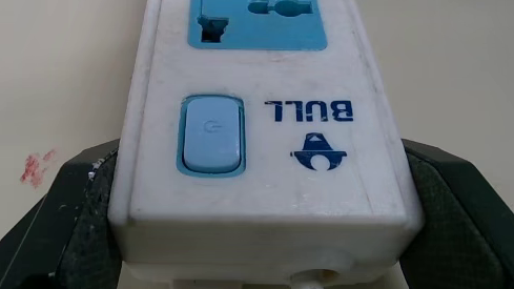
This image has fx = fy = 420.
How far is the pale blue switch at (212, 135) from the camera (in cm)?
8.1
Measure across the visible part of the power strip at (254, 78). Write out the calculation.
Actual size ≈ 5.7 cm
Edge pixels: (126, 116), (369, 45)
Apparent size = sqrt((369 - 126)^2 + (116 - 45)^2) = 253 px
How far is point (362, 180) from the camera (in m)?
0.075
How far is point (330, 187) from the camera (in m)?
0.074
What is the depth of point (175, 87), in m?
0.088
